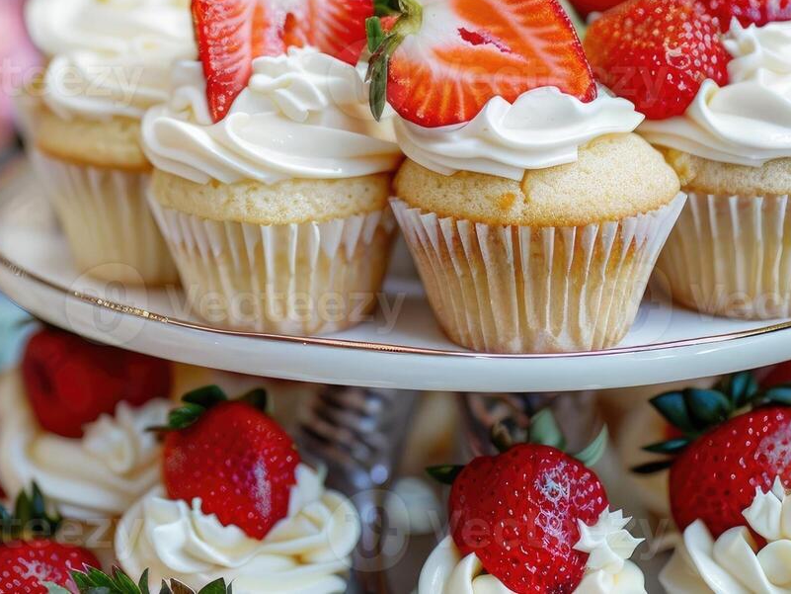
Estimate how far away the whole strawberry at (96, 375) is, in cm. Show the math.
Opposite edges: (21, 350), (169, 394)
Real span ≈ 4.3 cm
Span in the image = √((169 - 21)² + (394 - 350)²) = 154 px
Focal length ≈ 3010 px
Distance from the camera = focal length · real span / span in the image = 3010 · 4.3 / 154 = 84.0 cm
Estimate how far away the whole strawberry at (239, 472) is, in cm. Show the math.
Opposite edges: (251, 393), (251, 538)
Real span ≈ 3.7 cm
Span in the image = 538 - 393 = 145 px
Distance from the camera = focal length · real span / span in the image = 3010 · 3.7 / 145 = 76.8 cm
